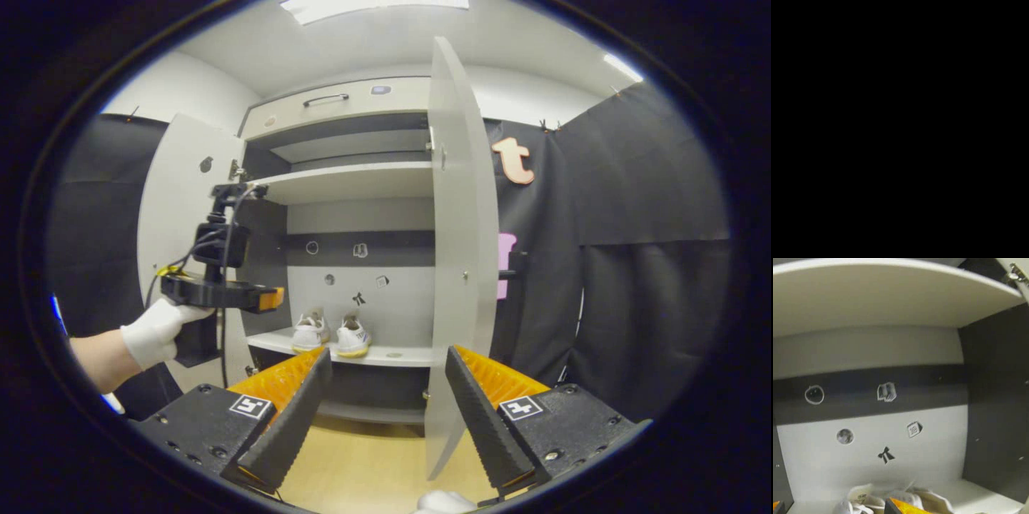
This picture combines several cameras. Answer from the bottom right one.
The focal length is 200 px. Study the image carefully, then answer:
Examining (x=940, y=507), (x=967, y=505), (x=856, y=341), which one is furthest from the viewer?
(x=856, y=341)

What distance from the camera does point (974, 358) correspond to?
467 millimetres

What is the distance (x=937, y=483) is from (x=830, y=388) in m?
0.414

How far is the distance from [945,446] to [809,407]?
36.6cm

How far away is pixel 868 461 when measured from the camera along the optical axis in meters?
0.440

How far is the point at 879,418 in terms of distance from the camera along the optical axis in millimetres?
450

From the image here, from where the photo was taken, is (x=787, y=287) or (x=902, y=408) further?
(x=902, y=408)

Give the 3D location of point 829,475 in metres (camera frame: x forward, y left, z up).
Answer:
(0.408, 0.169, -0.251)

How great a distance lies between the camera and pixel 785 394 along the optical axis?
0.384 meters

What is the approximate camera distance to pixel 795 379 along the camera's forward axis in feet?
1.290

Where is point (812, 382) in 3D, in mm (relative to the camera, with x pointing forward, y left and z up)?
(406, 194, 14)

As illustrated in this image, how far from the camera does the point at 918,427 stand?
0.478 meters

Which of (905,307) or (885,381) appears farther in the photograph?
(885,381)

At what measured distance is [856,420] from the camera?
1.425 feet

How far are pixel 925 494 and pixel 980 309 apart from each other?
406 mm

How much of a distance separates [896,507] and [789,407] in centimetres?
37.4

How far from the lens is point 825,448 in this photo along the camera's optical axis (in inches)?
16.12

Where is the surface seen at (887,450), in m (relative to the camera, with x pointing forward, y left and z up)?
(0.455, 0.028, -0.178)

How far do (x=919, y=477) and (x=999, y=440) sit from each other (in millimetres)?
242

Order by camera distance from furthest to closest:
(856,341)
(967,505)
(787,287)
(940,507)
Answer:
1. (856,341)
2. (967,505)
3. (940,507)
4. (787,287)

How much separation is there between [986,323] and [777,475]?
0.602m

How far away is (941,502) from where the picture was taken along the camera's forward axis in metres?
0.251

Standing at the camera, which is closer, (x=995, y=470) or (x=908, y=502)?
(x=908, y=502)
